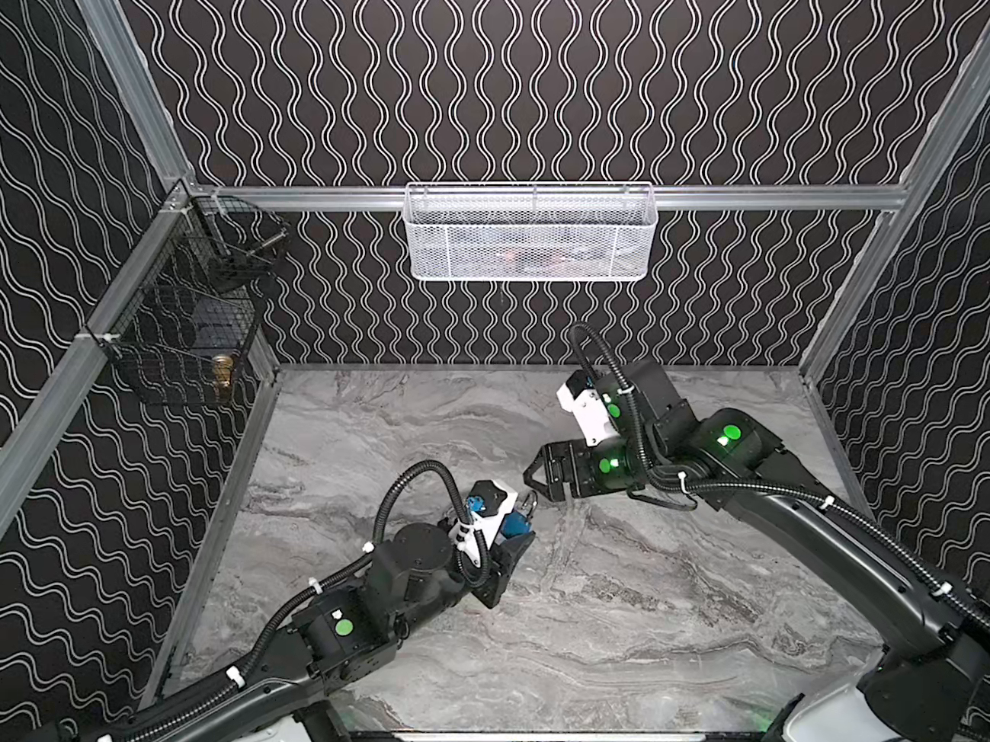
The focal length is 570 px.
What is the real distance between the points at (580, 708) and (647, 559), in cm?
26.4
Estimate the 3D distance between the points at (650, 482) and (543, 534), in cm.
42.8
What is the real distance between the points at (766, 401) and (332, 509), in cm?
87.7
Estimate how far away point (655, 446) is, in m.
0.534
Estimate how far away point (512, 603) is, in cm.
90.4
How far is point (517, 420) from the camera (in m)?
1.133
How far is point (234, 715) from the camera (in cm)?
46.7
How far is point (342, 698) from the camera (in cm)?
81.6
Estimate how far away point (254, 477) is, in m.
1.056
